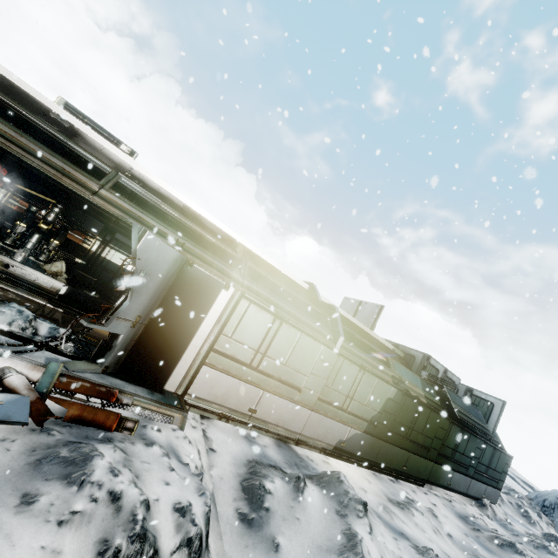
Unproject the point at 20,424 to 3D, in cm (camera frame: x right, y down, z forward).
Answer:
(-300, 169, 324)

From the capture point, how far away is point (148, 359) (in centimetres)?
592

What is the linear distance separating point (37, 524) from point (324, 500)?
473 centimetres

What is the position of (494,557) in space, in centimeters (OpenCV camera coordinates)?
(650, 839, 840)

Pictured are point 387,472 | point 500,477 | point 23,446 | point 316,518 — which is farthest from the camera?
point 500,477

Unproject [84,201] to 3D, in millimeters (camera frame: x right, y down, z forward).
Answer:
(-7590, -3005, 10867)

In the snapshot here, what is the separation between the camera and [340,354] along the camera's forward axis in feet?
27.1

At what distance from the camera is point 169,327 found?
6.05 meters

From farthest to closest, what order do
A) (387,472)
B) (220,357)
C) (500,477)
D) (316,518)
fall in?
(500,477) → (387,472) → (220,357) → (316,518)

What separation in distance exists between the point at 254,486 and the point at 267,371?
8.36ft

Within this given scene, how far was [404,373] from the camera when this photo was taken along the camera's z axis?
11234 millimetres

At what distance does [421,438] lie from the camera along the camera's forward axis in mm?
10656

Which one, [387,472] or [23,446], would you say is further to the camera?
[387,472]

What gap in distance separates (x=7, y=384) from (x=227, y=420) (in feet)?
14.2

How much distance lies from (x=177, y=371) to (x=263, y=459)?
268 centimetres

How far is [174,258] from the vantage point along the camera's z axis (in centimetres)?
567

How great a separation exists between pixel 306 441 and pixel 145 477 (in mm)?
5667

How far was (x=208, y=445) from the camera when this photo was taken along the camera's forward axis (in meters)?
5.63

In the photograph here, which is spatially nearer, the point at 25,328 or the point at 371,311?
the point at 25,328

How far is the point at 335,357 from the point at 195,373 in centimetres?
398

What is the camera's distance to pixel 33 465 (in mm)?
2979

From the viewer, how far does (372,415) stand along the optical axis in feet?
30.2

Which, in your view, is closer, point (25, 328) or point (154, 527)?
point (154, 527)
